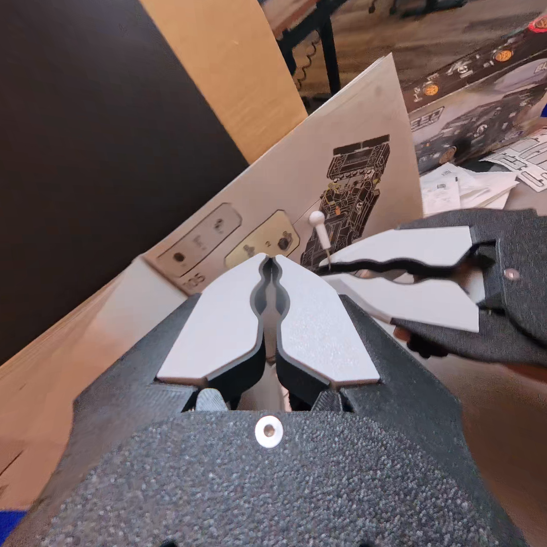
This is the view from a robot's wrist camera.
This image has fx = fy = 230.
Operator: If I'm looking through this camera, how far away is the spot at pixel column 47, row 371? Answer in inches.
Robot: ~4.4 in.
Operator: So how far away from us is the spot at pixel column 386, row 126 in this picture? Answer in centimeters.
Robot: ~15.3 cm.
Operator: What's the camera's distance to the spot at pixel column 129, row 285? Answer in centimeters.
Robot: ~12.2 cm.
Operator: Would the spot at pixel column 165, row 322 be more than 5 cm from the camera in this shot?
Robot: Yes.
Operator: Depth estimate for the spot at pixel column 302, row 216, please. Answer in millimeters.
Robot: ~161 mm.
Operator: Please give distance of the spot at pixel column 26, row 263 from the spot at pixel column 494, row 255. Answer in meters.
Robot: ~0.247 m.
